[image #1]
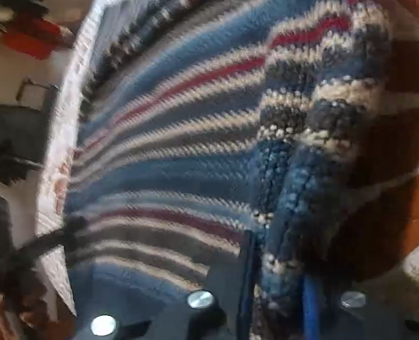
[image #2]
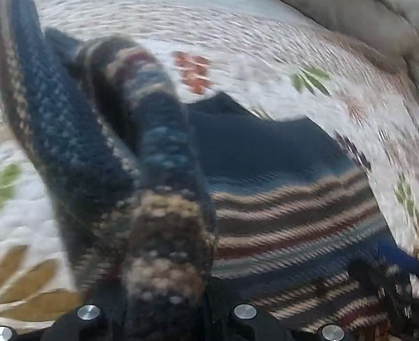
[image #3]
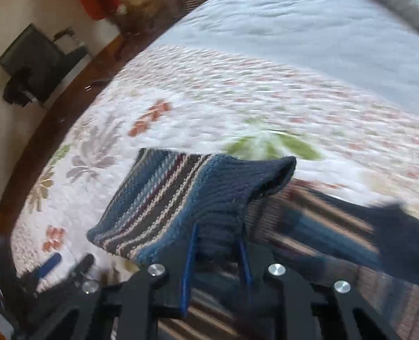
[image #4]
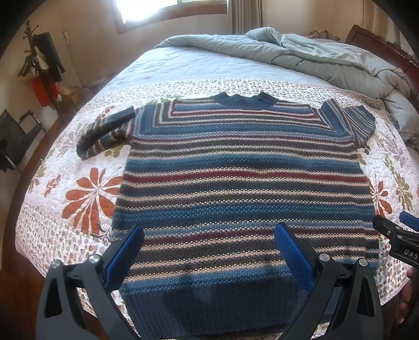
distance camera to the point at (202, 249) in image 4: 21.2 centimeters
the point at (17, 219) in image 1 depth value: 208.3 centimeters
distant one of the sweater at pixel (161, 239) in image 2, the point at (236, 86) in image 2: the point at (236, 86) in image 2
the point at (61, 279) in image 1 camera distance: 55.4 centimeters
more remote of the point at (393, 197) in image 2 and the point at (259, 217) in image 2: the point at (393, 197) in image 2
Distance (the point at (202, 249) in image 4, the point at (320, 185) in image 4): 23.8 centimeters
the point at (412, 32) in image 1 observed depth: 11.1 centimeters
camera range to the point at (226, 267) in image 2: 22.5 centimeters
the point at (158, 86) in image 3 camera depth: 47.7 centimeters
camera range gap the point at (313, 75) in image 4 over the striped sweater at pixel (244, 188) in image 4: 33.4 centimeters
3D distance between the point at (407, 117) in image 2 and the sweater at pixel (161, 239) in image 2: 76.9 centimeters
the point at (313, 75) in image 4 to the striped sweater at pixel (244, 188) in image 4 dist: 83.5 centimeters
